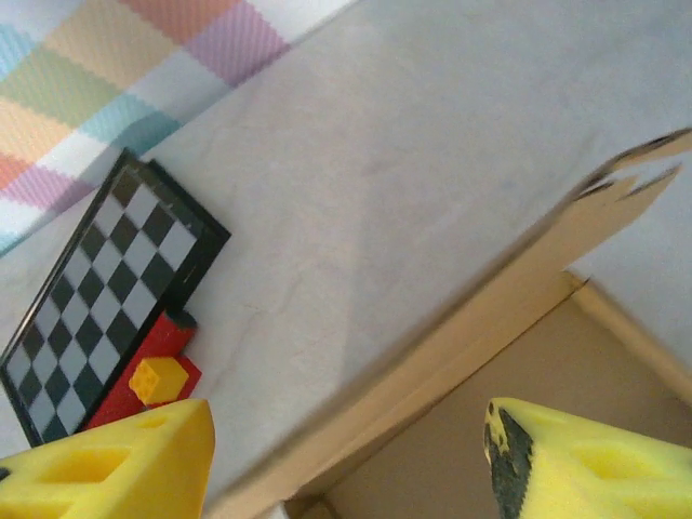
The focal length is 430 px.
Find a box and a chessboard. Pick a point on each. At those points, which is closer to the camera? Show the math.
Box: pixel (534, 334), depth ≈ 31.9 cm
Chessboard: pixel (143, 245), depth ≈ 47.2 cm
Comparison: 31.9 < 47.2
Closer to the camera: box
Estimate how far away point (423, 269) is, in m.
0.368
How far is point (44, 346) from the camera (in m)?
0.526
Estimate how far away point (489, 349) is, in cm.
31.5
